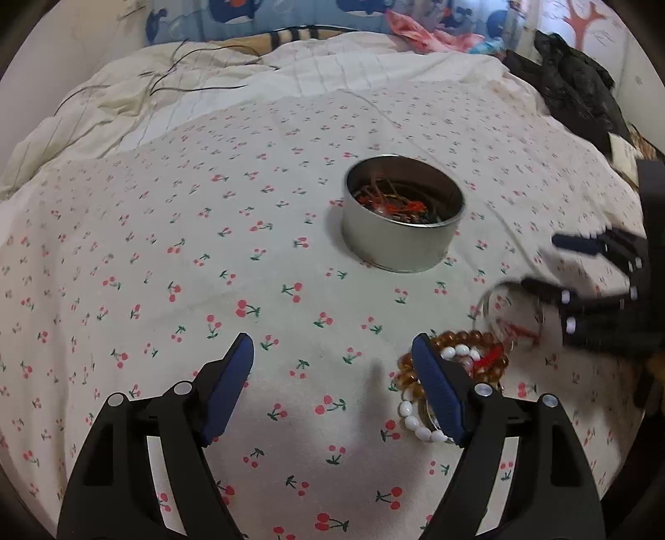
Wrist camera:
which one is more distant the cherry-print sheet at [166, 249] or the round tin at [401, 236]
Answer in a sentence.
I'd go with the cherry-print sheet.

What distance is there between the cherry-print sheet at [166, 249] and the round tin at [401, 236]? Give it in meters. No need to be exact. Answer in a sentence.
That's roughly 0.20 metres.

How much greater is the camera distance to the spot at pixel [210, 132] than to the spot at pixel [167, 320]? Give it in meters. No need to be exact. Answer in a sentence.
The spot at pixel [210, 132] sits 0.16 metres further back.

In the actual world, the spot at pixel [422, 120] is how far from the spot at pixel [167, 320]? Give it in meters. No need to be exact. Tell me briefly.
Best guess: 0.43 metres.

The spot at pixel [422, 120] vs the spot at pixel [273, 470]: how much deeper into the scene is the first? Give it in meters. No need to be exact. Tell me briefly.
0.23 metres more distance.

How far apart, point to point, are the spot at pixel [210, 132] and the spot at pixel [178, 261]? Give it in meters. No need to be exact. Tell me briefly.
About 0.26 metres.

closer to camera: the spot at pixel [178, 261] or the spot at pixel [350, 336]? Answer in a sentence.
It's the spot at pixel [350, 336].

